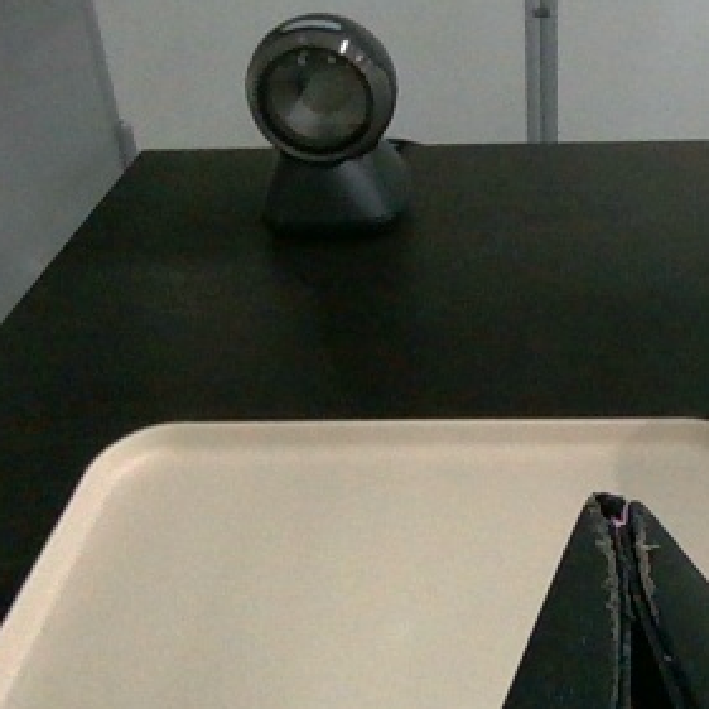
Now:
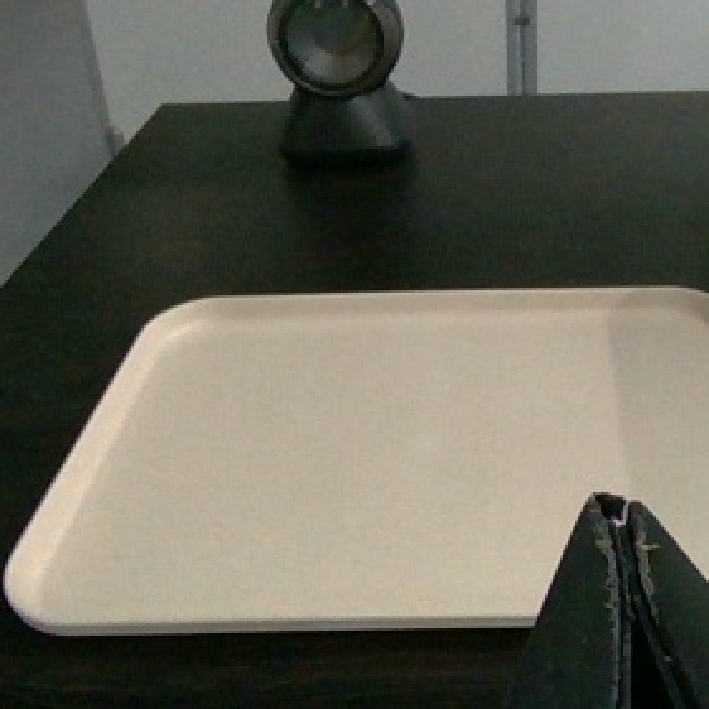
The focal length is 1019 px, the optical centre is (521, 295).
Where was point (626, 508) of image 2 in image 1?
on the gripper
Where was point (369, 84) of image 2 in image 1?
[360, 147]
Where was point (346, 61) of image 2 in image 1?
[334, 123]
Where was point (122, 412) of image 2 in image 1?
[59, 577]
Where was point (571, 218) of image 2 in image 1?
[579, 310]
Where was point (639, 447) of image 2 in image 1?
hidden
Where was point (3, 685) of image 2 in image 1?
out of view
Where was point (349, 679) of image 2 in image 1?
out of view
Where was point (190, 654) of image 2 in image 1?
out of view
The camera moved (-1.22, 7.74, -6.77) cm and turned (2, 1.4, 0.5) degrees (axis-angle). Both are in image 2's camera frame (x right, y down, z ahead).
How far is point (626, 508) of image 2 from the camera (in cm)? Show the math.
Match in image 1: it moves with the camera, so can't triangulate
Depth by eye ~ 9.6 cm
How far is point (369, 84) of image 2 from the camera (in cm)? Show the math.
Match in image 1: (360, 147)
Lens distortion: small
Without the rotation = (360, 147) rotated by (-2, -1.4, -0.5) degrees = (334, 184)
Parallax in y = 184 - 84 = 100 px
Pixels from centre = 184 - 295 = -111 px
Depth = (focal length * move down - pixels from centre * move ahead) / parallax = (1019 * 7.74 - (-111) * (-6.77)) / 100 = (7887.06 - 751.47) / 100 = 7135.59 / 100 = 71.4 cm
